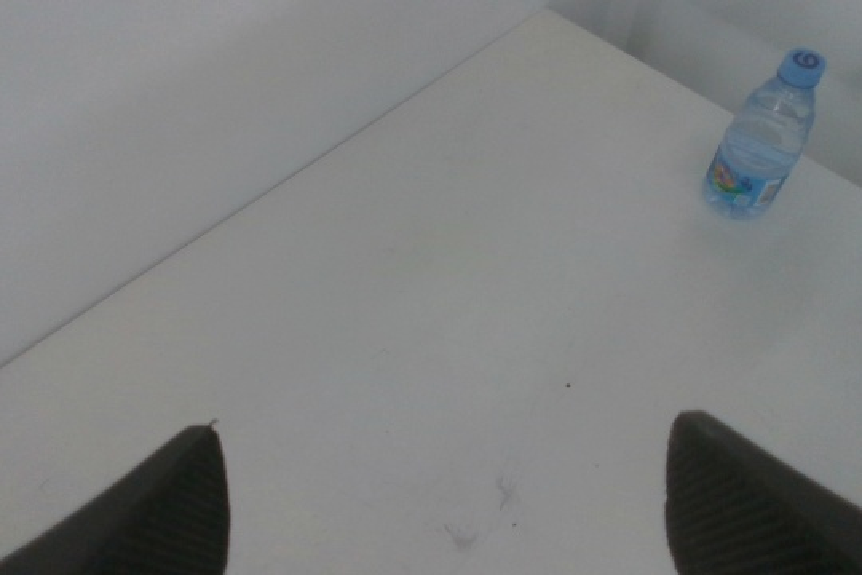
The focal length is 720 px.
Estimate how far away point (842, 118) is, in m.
0.81
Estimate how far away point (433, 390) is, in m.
0.60
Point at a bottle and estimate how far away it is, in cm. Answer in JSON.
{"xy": [767, 133], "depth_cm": 57.4}
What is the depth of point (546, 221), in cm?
69.0
